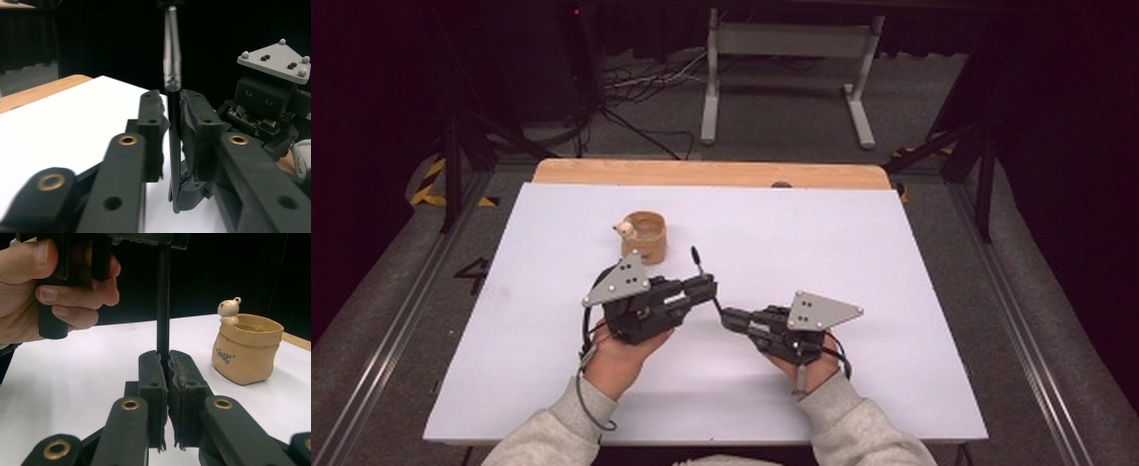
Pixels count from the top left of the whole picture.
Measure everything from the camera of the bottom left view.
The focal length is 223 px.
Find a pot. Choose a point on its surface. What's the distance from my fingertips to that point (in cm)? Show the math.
Where the fingertips would meet: pixel (161, 367), depth ≈ 11.2 cm
Pot: pixel (246, 351), depth ≈ 27.6 cm
Ahead = object depth - fingertip depth = 27.6 - 11.2 = 16.4 cm
Right of the fingertips ≈ 11.9 cm
Down from the fingertips ≈ -1.1 cm
Distance = √(ahead² + right² + down²) = √(16.4² + 11.9² + (-1.1)²) = 20.3 cm
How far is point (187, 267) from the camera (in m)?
1.078
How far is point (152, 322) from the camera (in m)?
0.532
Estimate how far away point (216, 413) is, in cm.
6.3
